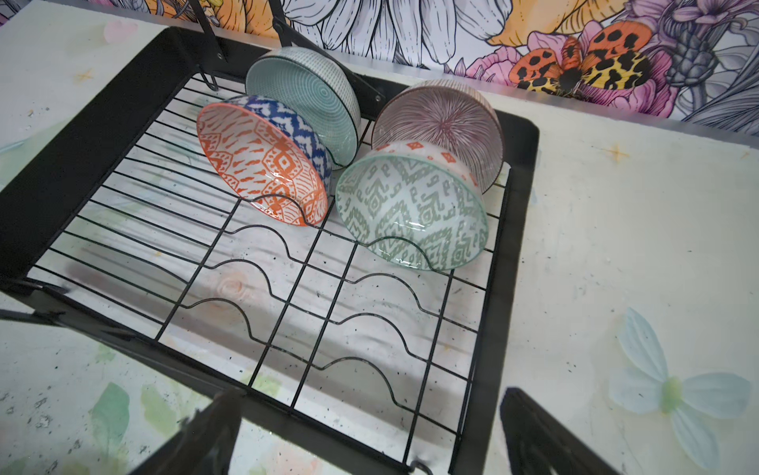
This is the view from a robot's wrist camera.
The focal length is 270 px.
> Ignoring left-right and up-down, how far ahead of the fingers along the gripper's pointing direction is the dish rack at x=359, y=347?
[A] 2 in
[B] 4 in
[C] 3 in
[B]
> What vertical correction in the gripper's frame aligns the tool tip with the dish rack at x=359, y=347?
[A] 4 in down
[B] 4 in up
[A]
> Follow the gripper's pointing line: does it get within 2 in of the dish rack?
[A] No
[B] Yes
[A]
